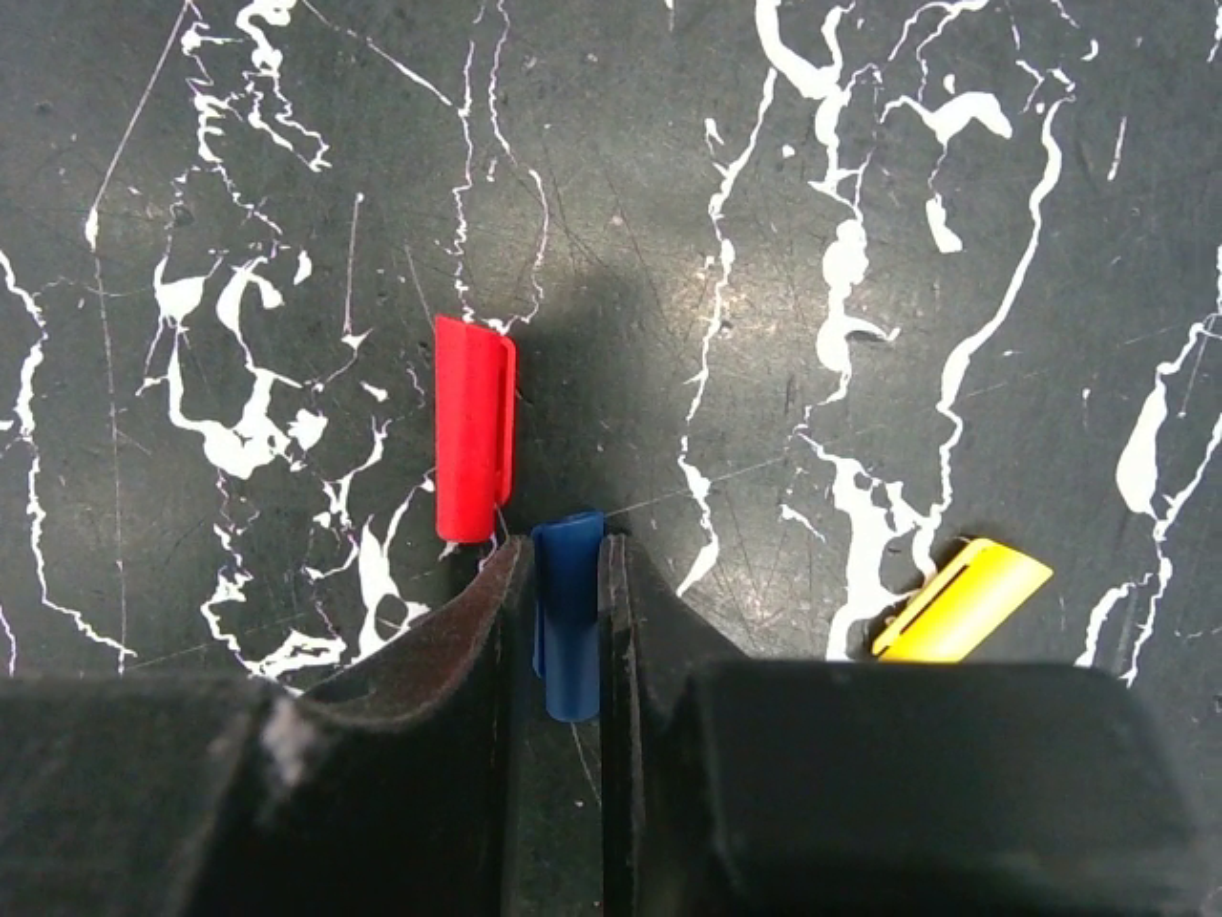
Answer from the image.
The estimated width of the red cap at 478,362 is 0.6 inches.
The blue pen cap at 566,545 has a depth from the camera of 5.7 inches.
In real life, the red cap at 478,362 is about 1.6 inches long.
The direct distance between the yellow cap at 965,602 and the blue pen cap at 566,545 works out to 3.1 inches.
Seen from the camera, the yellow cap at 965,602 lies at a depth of 5.8 inches.
